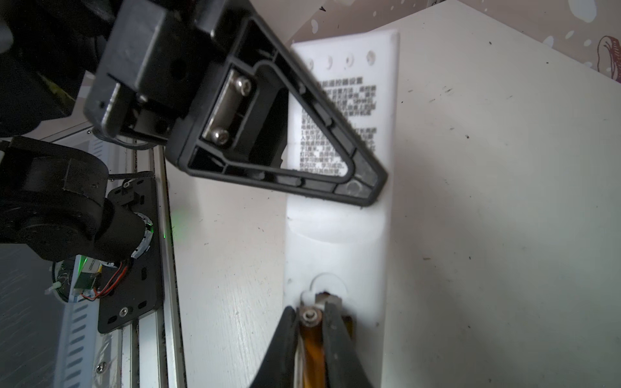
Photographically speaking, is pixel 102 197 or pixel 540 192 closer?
pixel 102 197

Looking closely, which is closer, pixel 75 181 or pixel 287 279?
pixel 287 279

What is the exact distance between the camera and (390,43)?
8.8 centimetres

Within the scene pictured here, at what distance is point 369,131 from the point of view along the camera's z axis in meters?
0.090

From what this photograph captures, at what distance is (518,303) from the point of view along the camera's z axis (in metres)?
0.221

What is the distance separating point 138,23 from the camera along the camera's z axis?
70 mm

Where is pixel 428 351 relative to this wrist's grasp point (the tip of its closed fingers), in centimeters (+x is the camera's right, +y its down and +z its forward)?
(11.6, 9.6, 11.6)

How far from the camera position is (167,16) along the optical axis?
69 millimetres

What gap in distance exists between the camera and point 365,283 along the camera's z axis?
9.0 centimetres

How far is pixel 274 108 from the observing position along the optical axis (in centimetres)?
10.5

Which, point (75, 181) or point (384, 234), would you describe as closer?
point (384, 234)

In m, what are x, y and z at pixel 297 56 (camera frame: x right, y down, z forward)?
(-0.005, -0.057, 0.098)

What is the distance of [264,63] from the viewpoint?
8.3cm

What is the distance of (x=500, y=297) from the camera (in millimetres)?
225

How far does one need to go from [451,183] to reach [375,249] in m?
0.261

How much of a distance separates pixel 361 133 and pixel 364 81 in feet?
0.065

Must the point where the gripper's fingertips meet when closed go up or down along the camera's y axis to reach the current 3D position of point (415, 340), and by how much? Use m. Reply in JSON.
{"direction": "down", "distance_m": 0.089}

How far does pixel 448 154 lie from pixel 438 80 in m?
0.157

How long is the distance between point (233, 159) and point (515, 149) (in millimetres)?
386

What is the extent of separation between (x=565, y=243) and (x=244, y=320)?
0.366 m

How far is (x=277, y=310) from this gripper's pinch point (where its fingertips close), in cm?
17.2

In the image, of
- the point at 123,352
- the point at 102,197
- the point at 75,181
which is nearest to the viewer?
the point at 75,181

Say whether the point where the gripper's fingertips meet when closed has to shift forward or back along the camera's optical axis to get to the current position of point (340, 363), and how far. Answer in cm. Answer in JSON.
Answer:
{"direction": "back", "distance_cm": 3.1}

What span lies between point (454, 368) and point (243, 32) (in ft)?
0.956

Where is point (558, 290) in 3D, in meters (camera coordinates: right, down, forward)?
(0.253, 0.096, 0.222)

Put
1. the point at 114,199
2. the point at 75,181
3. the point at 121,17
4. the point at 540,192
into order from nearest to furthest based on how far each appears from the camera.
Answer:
the point at 121,17
the point at 75,181
the point at 540,192
the point at 114,199

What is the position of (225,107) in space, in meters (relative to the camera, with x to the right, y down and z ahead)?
(-0.034, -0.031, 0.088)
